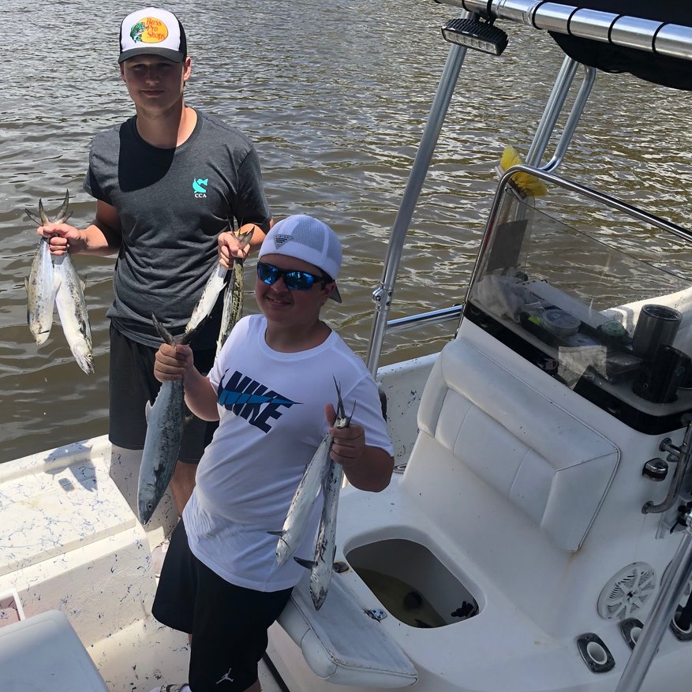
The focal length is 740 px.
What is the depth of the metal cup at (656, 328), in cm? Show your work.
Edge pixels: (663, 305), (646, 359)
True size ~ 17.4 cm
Apparent size = sqrt((663 - 646)**2 + (359 - 305)**2) = 57 px
Distance from the camera = focal length * true size / apparent size = 740 * 17.4 / 57 = 225.9 cm
